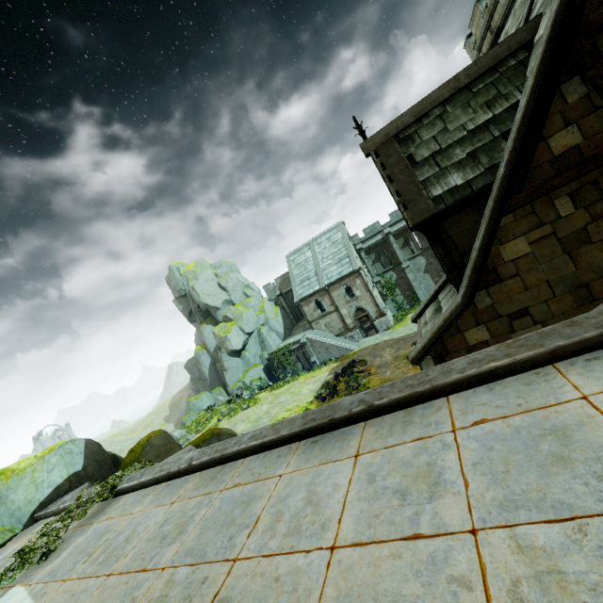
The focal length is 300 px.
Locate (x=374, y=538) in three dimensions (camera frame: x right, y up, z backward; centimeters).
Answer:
(67, -217, -276)

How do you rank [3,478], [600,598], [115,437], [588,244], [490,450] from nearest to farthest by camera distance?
[600,598] < [490,450] < [588,244] < [3,478] < [115,437]

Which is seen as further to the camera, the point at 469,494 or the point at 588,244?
the point at 588,244

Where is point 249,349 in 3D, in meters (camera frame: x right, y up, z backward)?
(-6.70, -6.10, -38.66)

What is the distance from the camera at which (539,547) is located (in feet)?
6.69

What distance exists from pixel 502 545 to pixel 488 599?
0.38 m

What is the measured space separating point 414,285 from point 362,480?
34209mm

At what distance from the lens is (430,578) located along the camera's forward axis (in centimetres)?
221

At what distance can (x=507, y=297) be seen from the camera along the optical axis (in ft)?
24.9

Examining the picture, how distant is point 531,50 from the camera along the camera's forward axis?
7.77 meters

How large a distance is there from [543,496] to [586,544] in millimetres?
419

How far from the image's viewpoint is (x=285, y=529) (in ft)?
11.3

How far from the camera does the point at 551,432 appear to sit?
9.30ft

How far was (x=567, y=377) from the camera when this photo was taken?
3410 mm

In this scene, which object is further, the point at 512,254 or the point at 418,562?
the point at 512,254

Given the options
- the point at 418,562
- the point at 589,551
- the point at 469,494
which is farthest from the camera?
the point at 469,494

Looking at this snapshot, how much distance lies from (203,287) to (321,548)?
40981mm

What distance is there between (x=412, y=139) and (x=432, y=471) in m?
9.05

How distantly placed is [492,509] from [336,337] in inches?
1301

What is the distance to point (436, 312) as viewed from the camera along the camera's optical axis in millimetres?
10258

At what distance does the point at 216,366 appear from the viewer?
42438mm

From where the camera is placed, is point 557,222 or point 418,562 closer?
point 418,562

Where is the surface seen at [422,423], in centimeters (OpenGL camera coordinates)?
(160, -162, -399)
